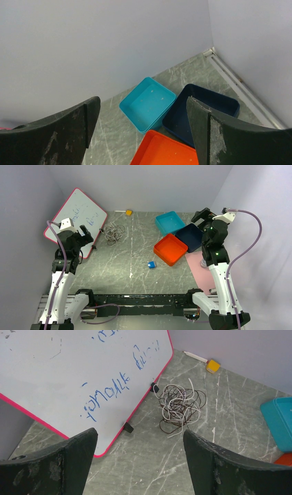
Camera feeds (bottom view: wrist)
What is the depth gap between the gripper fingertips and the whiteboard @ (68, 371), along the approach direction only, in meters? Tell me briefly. Measured along the approach axis, the fingertips are short of the whiteboard @ (68, 371) by 0.138 m.
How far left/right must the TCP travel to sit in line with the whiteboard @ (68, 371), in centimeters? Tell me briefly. In the left-right direction, the whiteboard @ (68, 371) is displaced from the claw by 12.9 cm left.
